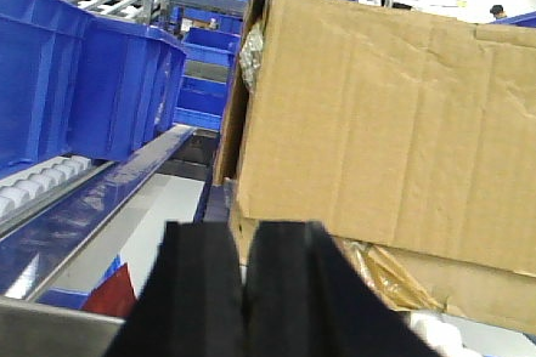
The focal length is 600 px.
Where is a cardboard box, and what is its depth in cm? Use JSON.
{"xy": [463, 146], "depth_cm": 44.1}
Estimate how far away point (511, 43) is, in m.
0.442
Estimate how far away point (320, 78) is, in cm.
45.3
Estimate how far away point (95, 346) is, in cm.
27.1
